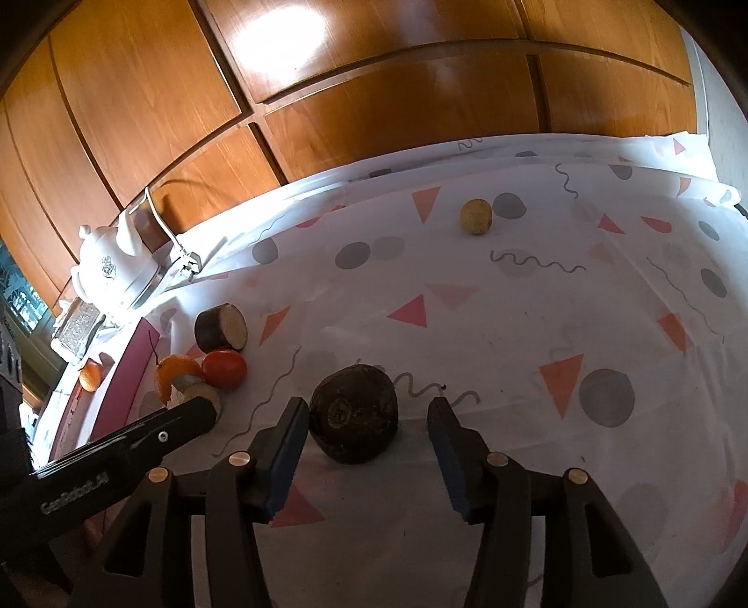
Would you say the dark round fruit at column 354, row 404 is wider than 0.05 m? nope
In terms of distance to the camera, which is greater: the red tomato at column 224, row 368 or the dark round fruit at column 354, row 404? the red tomato
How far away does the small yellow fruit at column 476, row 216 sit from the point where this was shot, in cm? 19 cm
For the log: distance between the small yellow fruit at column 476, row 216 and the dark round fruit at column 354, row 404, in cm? 16 cm
